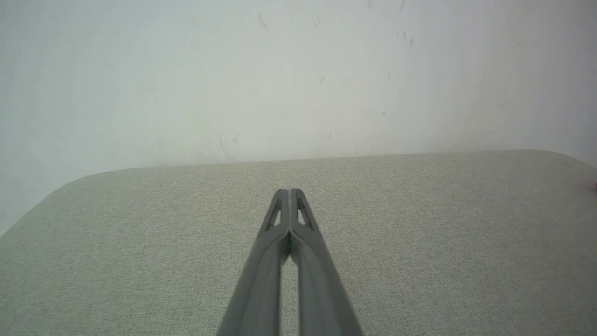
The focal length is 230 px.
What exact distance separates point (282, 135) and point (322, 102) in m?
0.124

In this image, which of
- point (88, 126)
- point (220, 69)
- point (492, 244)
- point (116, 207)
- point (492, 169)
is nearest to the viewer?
point (492, 244)

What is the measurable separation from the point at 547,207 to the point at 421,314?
285mm

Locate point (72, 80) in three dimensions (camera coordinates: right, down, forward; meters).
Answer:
(-0.482, -0.210, 0.464)

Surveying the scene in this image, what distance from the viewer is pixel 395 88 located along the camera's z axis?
51.9 cm

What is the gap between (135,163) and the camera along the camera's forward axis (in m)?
0.590

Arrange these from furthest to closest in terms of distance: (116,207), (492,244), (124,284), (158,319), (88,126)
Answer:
(88,126)
(116,207)
(492,244)
(124,284)
(158,319)

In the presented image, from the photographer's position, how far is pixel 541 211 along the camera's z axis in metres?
0.305

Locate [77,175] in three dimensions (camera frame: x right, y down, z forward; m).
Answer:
(-0.601, -0.007, 0.600)

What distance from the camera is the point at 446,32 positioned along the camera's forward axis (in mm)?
458

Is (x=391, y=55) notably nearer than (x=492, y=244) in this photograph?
No

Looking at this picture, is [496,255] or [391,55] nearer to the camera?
[496,255]

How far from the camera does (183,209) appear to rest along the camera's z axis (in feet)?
1.050

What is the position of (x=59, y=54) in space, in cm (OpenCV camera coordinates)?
(-48.4, -25.2, 43.3)

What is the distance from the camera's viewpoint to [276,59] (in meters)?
0.470

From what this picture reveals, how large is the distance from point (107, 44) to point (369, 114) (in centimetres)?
57.4

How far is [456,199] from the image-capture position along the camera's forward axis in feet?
1.066

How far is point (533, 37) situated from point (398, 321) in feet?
2.219

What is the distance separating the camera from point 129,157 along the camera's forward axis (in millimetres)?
579

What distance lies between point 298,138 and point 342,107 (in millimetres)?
131

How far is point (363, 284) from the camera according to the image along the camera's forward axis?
221 mm

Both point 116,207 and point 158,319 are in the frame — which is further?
point 116,207

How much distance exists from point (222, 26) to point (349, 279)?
0.483 meters
